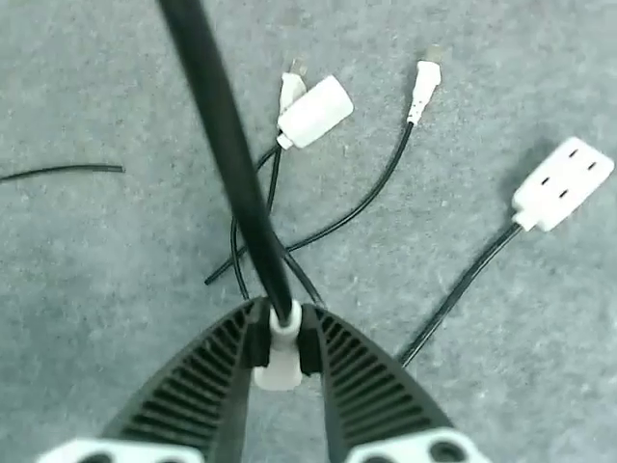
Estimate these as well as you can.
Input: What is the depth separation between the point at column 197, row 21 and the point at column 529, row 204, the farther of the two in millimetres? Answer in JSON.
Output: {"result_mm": 177}
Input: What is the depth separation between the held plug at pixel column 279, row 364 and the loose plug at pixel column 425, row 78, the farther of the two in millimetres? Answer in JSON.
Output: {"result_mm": 163}
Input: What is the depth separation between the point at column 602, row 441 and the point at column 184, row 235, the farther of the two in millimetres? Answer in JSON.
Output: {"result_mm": 99}
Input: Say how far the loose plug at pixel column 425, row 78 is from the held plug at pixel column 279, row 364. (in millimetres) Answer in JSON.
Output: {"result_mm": 231}
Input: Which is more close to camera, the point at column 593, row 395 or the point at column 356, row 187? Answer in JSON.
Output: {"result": "point at column 593, row 395"}
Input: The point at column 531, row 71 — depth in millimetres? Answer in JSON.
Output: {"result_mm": 281}
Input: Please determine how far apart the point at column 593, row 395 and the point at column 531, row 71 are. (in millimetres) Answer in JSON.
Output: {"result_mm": 196}
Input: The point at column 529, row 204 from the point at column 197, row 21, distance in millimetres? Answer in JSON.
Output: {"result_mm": 224}
